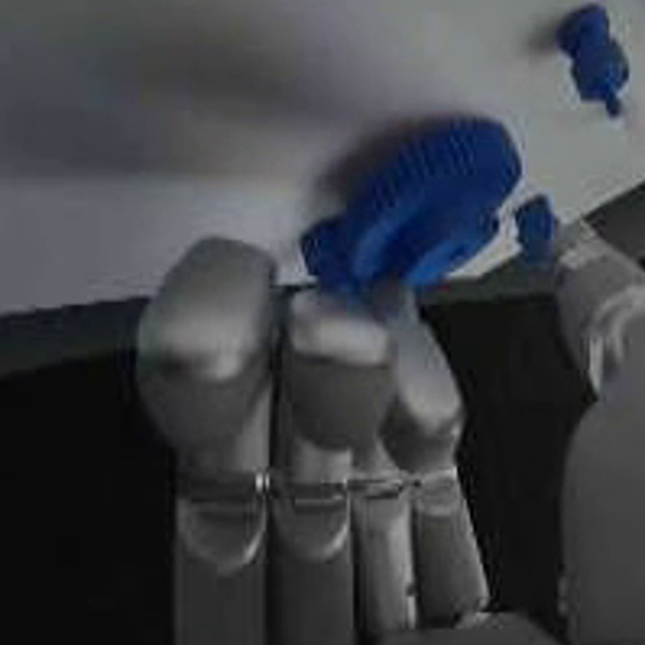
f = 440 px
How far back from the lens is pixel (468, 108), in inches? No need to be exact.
Roughly 4 inches from the viewpoint.
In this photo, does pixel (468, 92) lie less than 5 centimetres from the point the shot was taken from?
no
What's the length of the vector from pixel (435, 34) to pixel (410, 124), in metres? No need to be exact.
Around 0.03 metres.
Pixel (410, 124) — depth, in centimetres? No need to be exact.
11 centimetres from the camera.
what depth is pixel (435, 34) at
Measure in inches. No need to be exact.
That's 3 inches.
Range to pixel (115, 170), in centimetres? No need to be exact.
It's about 10 centimetres away.
